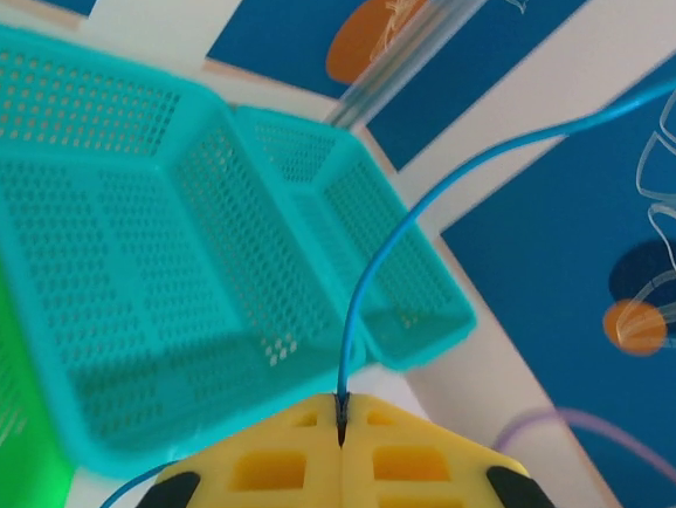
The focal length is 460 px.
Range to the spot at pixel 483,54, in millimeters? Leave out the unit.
607
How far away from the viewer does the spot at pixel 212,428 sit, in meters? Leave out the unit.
0.272
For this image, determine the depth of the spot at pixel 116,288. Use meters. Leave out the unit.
0.400
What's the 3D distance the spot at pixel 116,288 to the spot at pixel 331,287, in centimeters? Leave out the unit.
19.1
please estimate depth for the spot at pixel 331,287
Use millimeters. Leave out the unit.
437
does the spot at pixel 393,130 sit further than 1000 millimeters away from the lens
no
